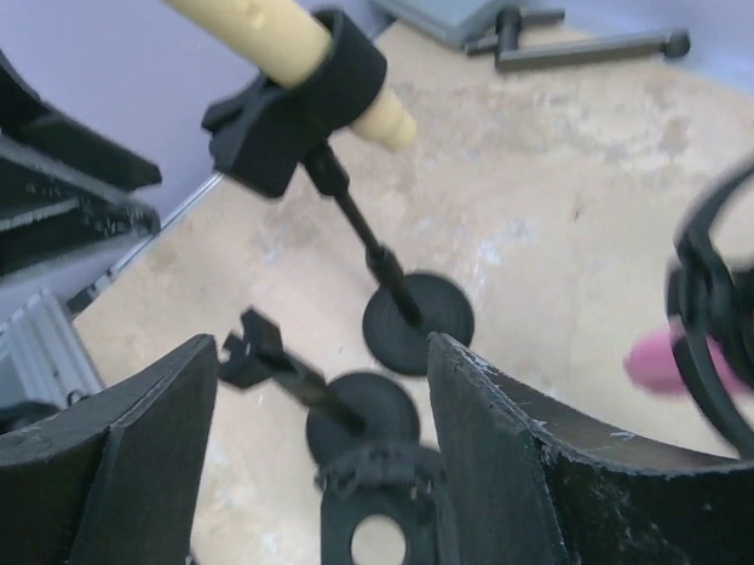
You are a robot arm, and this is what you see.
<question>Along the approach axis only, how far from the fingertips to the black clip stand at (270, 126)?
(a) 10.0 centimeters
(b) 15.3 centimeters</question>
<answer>b</answer>
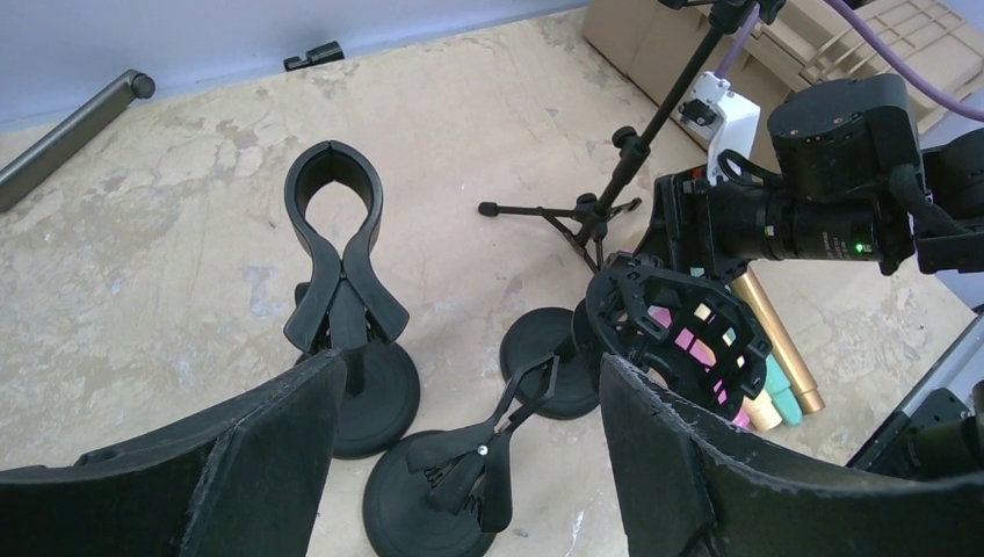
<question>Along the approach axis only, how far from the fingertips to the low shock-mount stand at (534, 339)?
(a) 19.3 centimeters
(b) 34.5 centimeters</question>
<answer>a</answer>
